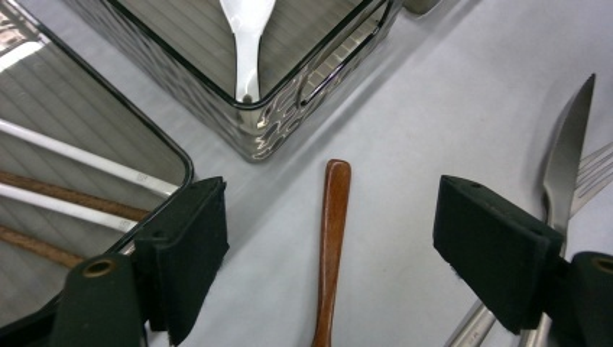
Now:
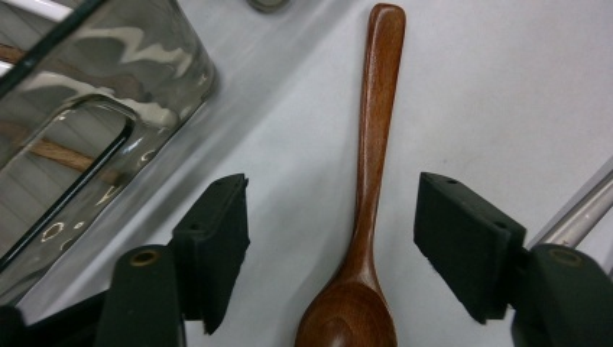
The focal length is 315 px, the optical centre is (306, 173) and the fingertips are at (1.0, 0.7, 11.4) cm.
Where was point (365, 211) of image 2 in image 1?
[324, 314]
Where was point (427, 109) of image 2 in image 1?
[369, 231]
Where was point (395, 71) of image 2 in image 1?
[344, 205]
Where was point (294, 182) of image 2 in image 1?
[271, 289]
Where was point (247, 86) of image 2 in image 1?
[239, 215]
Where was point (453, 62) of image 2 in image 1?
[386, 197]
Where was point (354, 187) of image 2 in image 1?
[317, 293]
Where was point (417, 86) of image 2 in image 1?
[361, 214]
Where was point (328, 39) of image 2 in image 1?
[298, 181]
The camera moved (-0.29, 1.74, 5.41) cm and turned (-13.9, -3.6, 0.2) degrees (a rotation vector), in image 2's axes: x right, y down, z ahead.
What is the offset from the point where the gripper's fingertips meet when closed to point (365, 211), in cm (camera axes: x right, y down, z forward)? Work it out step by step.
Same point in image 1: (324, 314)
Lens distortion: small
Without the rotation = (324, 314) rotated by (13.9, 3.6, -0.2) degrees = (342, 230)
Parallax in x = 342 - 365 = -23 px
Pixels from centre = 342 - 306 = 36 px
Depth = (focal length * move right - pixels from centre * move ahead) / parallax = (315 * (-0.29) - 36 * 5.41) / (-23) = (-91.35 - 194.76) / (-23) = -286.11 / (-23) = 12.4 cm
Right of the camera = (x - centre x) * depth / focal length = (365 - 306) * 12.4 / 315 = 2.3 cm
Down from the camera = (y - centre y) * depth / focal length = (211 - 173) * 12.4 / 315 = 1.5 cm
From the fingertips = (right, down, depth) - fingertips = (2.3, 1.5, 12.4) - (1.0, 0.7, 11.4) = (1.3, 0.8, 1.0) cm
If I closed now, would that point be between the fingertips? maybe
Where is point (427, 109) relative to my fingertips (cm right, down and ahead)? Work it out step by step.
Same point in image 1: (369, 231)
Lens distortion: small
Without the rotation = (369, 231) rotated by (13.9, 3.6, -0.2) degrees = (389, 154)
Parallax in y = 154 - 109 = 45 px
Pixels from centre = 154 - 173 = -19 px
Depth = (focal length * move down - pixels from centre * move ahead) / parallax = (315 * 1.74 - (-19) * 5.41) / 45 = (548.1 - (-102.79)) / 45 = 650.89 / 45 = 14.5 cm
Right of the camera = (x - centre x) * depth / focal length = (427 - 306) * 14.5 / 315 = 5.6 cm
Down from the camera = (y - centre y) * depth / focal length = (109 - 173) * 14.5 / 315 = -2.9 cm
From the fingertips = (right, down, depth) - fingertips = (5.6, -2.9, 14.5) - (1.0, 0.7, 11.4) = (4.6, -3.6, 3.1) cm
If I closed now, would that point be between the fingertips? no
